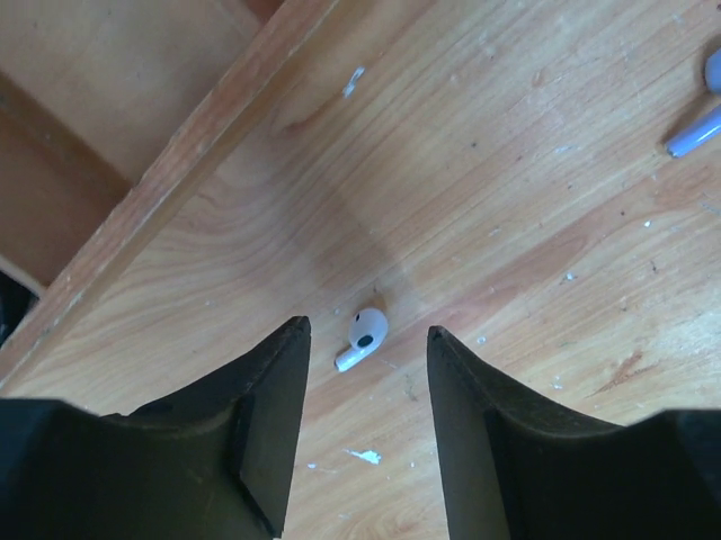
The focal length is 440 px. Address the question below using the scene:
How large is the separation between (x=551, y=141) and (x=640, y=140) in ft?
0.087

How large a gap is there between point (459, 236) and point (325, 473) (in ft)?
0.443

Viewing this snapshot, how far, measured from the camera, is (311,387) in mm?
185

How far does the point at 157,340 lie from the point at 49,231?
7.0cm

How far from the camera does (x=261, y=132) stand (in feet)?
0.445

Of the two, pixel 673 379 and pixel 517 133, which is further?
pixel 673 379

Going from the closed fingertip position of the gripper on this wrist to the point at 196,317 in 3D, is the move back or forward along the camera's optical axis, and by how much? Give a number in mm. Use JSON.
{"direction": "forward", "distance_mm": 22}

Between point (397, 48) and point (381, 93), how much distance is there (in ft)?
0.042

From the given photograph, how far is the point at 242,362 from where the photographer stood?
100 mm

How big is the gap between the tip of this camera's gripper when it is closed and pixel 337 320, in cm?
2.1

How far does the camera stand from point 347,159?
0.455ft

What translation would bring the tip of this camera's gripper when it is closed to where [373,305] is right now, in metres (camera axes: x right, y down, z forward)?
(0.003, -0.007, 0.015)

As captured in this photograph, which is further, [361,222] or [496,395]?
[361,222]

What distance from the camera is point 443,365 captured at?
12.0 centimetres

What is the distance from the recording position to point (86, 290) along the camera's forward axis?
110 mm

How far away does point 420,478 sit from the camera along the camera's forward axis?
0.210 meters

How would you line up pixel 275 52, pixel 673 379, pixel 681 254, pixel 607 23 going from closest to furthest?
pixel 275 52
pixel 607 23
pixel 681 254
pixel 673 379

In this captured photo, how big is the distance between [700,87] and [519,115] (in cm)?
5.0

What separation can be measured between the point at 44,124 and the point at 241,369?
10.5 centimetres

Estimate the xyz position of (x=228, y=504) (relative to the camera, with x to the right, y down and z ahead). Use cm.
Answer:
(-2.3, 3.8, 7.3)

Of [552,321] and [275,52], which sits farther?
[552,321]

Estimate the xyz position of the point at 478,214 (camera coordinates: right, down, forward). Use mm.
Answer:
(36, -20, 145)

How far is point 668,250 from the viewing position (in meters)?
0.147

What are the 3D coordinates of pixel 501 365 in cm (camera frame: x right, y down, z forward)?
(5.3, 3.6, 17.4)

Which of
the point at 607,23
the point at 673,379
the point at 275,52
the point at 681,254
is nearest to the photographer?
the point at 275,52

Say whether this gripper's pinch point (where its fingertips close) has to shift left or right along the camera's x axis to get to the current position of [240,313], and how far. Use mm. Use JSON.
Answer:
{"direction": "left", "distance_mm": 48}

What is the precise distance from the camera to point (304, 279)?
0.160 meters
